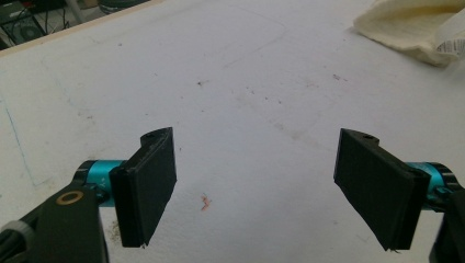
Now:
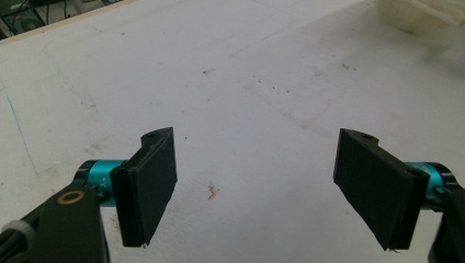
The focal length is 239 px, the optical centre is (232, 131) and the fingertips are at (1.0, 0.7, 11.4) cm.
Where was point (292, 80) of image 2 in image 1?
[284, 91]
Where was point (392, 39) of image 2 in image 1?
[381, 51]
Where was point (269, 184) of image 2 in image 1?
[260, 195]
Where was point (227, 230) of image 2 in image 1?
[219, 241]
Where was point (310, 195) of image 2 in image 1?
[300, 206]
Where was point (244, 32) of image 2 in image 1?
[238, 43]
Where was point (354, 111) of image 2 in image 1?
[344, 121]
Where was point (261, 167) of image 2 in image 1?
[253, 177]
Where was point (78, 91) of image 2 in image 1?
[75, 103]
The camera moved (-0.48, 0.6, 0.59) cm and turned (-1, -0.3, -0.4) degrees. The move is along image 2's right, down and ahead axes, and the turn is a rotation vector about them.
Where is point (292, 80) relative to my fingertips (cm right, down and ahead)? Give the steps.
In image 1: (284, 91)
Lens distortion: small
Corrected for the turn = (284, 91) rotated by (1, 0.3, 0.4) degrees = (286, 87)
Parallax in y = 87 - 80 = 7 px, too small to triangulate
Depth by eye ~ 23.8 cm
Right of the camera = (x - centre x) * depth / focal length = (292 - 232) * 23.8 / 239 = 6.0 cm
Down from the camera = (y - centre y) * depth / focal length = (80 - 131) * 23.8 / 239 = -5.1 cm
Offset = (right, down, depth) - fingertips = (6.0, -5.1, 23.8) - (1.0, 0.7, 11.4) = (5.0, -5.8, 12.4) cm
Would closing now pinch that exact spot? no
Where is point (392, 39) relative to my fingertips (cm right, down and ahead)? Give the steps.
In image 1: (381, 51)
Lens distortion: small
Corrected for the turn = (381, 51) rotated by (1, 0.3, 0.4) degrees = (384, 47)
Parallax in x = 384 - 392 = -8 px, too small to triangulate
Depth by eye ~ 27.6 cm
Right of the camera = (x - centre x) * depth / focal length = (392 - 232) * 27.6 / 239 = 18.5 cm
Down from the camera = (y - centre y) * depth / focal length = (39 - 131) * 27.6 / 239 = -10.6 cm
Offset = (right, down, depth) - fingertips = (18.5, -10.6, 27.6) - (1.0, 0.7, 11.4) = (17.5, -11.3, 16.2) cm
Would closing now pinch that exact spot? no
